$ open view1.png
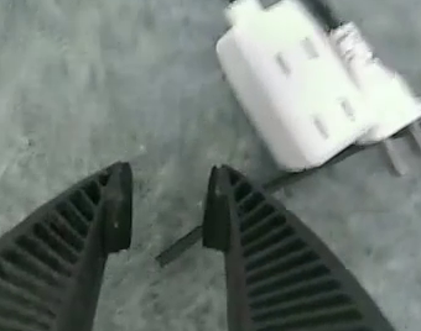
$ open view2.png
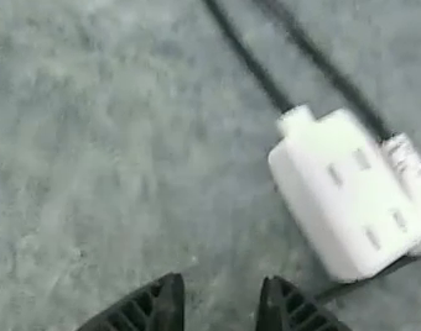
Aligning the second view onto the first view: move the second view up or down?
up
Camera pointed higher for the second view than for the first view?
yes
